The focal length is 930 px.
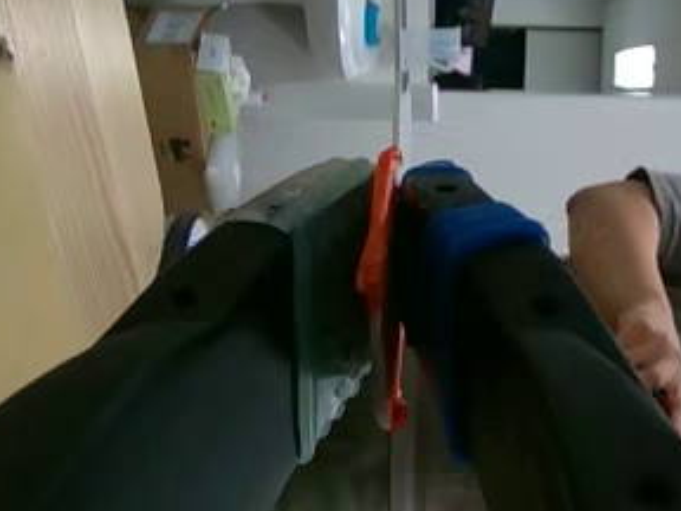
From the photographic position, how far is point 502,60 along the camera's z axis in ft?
8.25

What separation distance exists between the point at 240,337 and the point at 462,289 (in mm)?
24

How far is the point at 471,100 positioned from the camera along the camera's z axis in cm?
237.8

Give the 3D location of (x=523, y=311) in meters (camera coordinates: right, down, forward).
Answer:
(0.017, 0.005, 0.087)

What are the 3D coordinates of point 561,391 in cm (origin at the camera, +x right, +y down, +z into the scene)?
(1.8, 1.1, 7.4)

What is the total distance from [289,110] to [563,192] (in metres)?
0.74

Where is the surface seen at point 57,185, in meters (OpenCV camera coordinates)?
(-0.136, -0.035, 0.474)

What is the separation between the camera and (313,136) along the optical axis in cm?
230.6

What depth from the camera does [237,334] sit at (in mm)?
89

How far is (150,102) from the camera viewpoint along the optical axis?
6.771 feet

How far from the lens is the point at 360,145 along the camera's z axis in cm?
229.6

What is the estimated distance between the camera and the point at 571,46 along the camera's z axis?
2.52m

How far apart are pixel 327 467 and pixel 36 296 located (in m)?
0.95

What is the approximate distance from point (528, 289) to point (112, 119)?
19.09 inches

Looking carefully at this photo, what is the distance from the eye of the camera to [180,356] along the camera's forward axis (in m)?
0.08

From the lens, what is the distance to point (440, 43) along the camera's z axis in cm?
237.6
